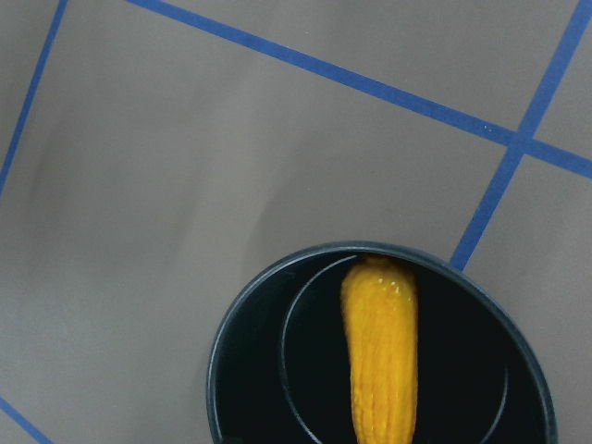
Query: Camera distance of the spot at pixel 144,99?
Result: 35.7 centimeters
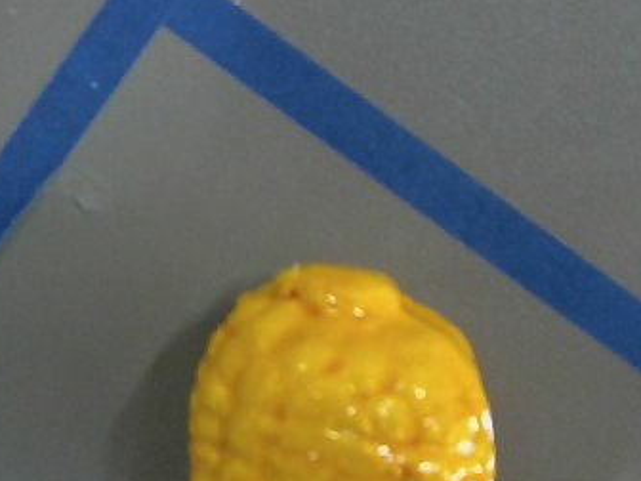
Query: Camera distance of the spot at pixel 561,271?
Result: 15.7 centimeters
